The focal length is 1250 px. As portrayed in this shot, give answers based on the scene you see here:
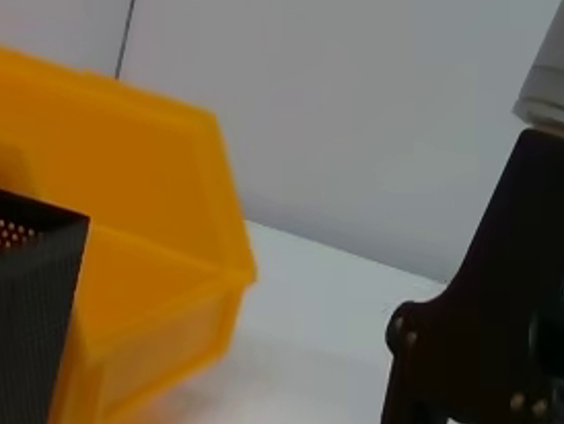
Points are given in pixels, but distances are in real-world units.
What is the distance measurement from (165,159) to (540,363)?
0.666 feet

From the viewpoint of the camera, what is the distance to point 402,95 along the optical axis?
815 mm

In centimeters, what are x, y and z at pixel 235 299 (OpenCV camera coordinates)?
(-1.9, 3.6, 51.3)

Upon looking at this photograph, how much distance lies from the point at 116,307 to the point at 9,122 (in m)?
0.091

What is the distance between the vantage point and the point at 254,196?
0.853 metres

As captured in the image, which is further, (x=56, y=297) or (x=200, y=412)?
(x=200, y=412)

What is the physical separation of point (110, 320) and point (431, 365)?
182 millimetres

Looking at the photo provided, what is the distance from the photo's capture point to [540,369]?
0.376 meters

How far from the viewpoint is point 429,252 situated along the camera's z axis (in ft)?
2.704

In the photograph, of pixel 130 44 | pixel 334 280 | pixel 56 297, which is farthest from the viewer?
pixel 130 44

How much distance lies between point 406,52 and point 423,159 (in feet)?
0.232

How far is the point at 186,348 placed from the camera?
486 mm

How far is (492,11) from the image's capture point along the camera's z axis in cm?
79.0

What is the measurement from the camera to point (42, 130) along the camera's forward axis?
539mm

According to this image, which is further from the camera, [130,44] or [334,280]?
[130,44]

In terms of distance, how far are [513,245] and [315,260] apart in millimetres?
396

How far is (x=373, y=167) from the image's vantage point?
0.827m

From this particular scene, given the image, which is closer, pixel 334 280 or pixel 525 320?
pixel 525 320

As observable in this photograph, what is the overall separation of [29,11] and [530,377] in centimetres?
52.8

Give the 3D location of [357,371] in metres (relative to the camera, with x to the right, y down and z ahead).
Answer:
(0.037, 0.078, 0.612)

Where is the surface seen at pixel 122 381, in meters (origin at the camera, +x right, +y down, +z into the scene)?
(-0.054, 0.058, 0.437)

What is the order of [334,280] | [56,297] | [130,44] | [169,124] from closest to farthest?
[56,297] → [169,124] → [334,280] → [130,44]

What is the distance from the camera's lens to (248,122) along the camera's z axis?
0.848 m
